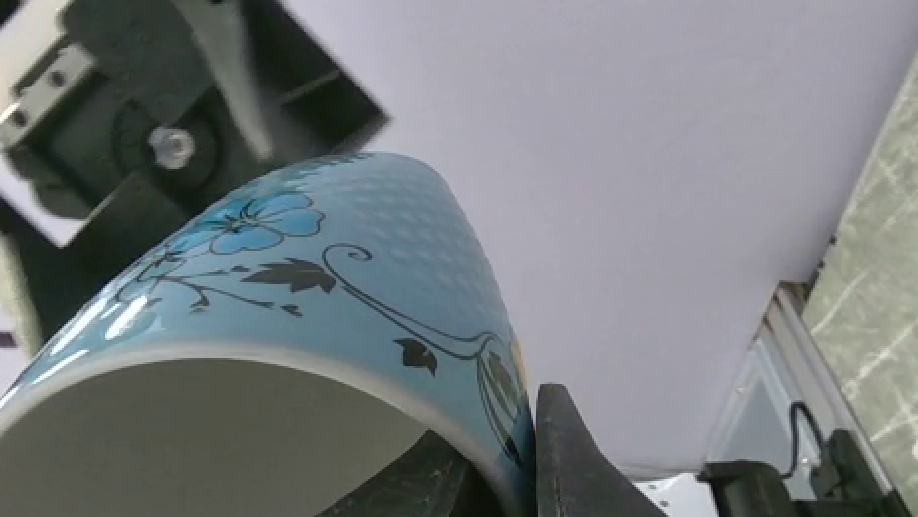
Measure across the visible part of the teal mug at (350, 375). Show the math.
Actual size ≈ 6.8 cm
Opposite edges: (71, 320), (529, 411)
Size in the image = √((529 - 71)² + (411 - 320)²) = 467 px
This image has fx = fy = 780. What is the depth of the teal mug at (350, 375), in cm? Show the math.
Depth = focal length · actual size / size in the image = 780 · 6.8 / 467 = 11.4 cm
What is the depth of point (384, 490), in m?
0.09
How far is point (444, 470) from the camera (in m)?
0.10
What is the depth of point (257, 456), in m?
0.15
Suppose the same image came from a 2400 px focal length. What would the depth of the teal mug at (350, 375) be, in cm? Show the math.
Depth = focal length · actual size / size in the image = 2400 · 6.8 / 467 = 34.9 cm
